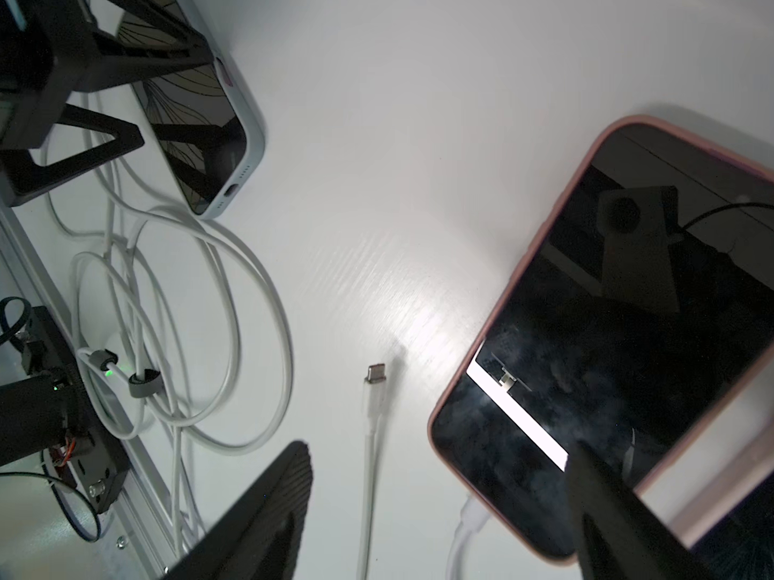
- how big is the phone at pixel (685, 255) lengthwise
Round it. Reply in plain English.
- The physical length of the phone at pixel (685, 255) comes to roughly 15 centimetres.
